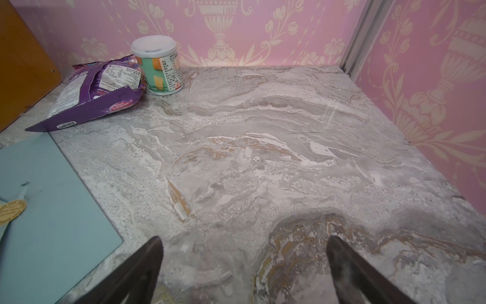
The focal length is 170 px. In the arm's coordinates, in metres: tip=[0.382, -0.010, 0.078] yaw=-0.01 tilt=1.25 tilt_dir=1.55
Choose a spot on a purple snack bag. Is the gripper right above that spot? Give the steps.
Purple snack bag: pixel (96, 96)
Where the gripper would land: (243, 274)
Gap right in the image ≈ -0.206 m
Gap up in the image ≈ 0.182 m
Image right, in the arm's axes = (cos(yaw), sin(yaw)) = (cos(-0.01), sin(-0.01)) = (1.000, -0.010)
Image up, in the arm's axes = (-sin(yaw), cos(yaw)) = (0.010, 1.000)
Move = gap right × image right + gap up × image up = -0.206 × (1.000, -0.010) + 0.182 × (0.010, 1.000) = (-0.204, 0.184) m
New position = tip + move = (0.382, -0.010) + (-0.204, 0.184) = (0.178, 0.174) m
Distance to move = √((-0.204)² + 0.184²) = 0.275 m
Lined up (within 0.02 m)? 0.275 ≥ 0.02, so no
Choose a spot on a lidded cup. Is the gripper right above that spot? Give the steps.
Lidded cup: pixel (159, 66)
Where the gripper would land: (243, 274)
Gap right in the image ≈ -0.135 m
Gap up in the image ≈ 0.243 m
Image right, in the arm's axes = (cos(yaw), sin(yaw)) = (cos(-0.01), sin(-0.01)) = (1.000, -0.010)
Image up, in the arm's axes = (-sin(yaw), cos(yaw)) = (0.010, 1.000)
Move = gap right × image right + gap up × image up = -0.135 × (1.000, -0.010) + 0.243 × (0.010, 1.000) = (-0.133, 0.244) m
New position = tip + move = (0.382, -0.010) + (-0.133, 0.244) = (0.249, 0.234) m
Distance to move = √((-0.133)² + 0.244²) = 0.278 m
Lined up (within 0.02 m)? 0.278 ≥ 0.02, so no
